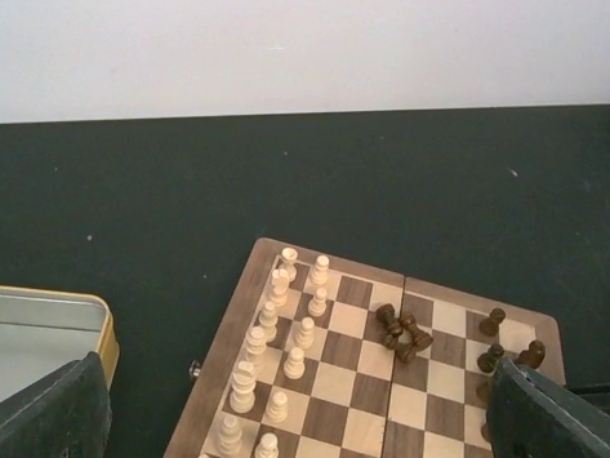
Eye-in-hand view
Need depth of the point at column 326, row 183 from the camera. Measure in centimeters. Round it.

59 cm

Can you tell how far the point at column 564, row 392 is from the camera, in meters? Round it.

0.08 m

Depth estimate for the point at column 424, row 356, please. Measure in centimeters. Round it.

42 cm

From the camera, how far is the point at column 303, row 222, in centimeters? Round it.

54 cm

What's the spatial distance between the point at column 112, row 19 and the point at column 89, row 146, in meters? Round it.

0.15 m

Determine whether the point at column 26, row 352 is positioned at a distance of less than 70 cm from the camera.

yes

